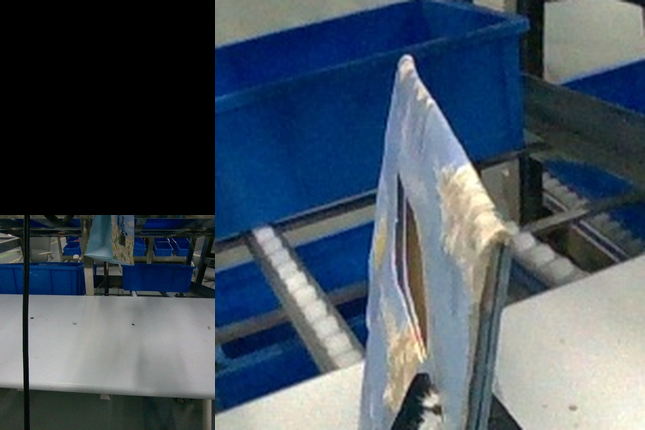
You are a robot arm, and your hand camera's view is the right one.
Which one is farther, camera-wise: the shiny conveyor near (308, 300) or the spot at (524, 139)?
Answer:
the spot at (524, 139)
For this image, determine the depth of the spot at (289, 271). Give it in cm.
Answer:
90.7 cm
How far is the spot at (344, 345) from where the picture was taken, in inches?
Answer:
29.2 in
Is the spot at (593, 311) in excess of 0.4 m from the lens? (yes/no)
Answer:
yes
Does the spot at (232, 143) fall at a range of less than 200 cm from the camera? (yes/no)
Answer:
yes
